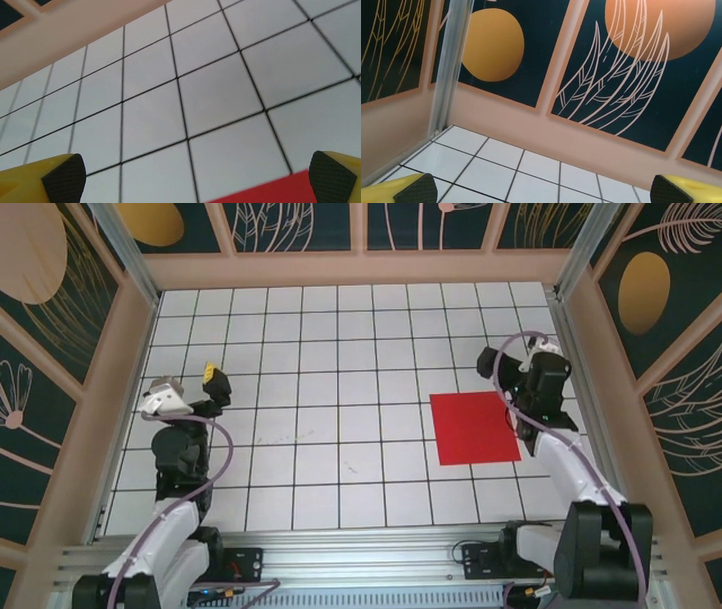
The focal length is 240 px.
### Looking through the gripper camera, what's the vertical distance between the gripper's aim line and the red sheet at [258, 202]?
Down: 13.5 centimetres

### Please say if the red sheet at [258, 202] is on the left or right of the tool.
Right

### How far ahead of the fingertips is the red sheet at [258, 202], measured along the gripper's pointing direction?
8.1 centimetres

